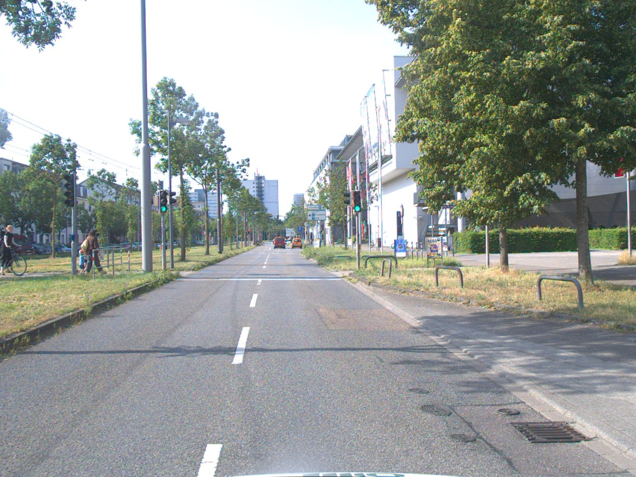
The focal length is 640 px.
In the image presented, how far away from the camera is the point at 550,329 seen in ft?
32.5

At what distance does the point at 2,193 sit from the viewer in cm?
5875

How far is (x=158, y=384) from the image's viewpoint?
668 cm

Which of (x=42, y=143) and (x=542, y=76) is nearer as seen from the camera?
(x=542, y=76)

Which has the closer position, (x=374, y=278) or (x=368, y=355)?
(x=368, y=355)

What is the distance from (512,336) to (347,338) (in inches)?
95.9

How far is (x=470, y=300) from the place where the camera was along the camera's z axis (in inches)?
531

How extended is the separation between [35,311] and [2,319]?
140 cm

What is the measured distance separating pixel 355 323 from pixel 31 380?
580 cm

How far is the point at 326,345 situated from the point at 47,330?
428 cm

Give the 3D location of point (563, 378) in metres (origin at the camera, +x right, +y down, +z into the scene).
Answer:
(2.60, 1.42, 6.82)

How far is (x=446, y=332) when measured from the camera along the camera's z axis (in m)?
10.1

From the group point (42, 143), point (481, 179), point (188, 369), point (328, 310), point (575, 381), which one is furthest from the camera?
point (42, 143)

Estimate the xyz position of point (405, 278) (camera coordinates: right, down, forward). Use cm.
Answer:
(255, 110, 1875)

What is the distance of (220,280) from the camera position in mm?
21657

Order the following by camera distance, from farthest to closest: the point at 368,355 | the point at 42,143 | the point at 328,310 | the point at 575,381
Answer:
the point at 42,143, the point at 328,310, the point at 368,355, the point at 575,381

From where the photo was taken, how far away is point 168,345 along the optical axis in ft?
29.5

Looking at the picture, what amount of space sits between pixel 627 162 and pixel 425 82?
4858 millimetres

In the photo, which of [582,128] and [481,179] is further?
[481,179]

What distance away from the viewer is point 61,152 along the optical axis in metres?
46.3

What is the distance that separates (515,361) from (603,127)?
28.2 ft

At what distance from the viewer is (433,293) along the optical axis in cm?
1508

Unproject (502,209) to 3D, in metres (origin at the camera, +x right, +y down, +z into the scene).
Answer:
(4.21, -0.62, 14.62)
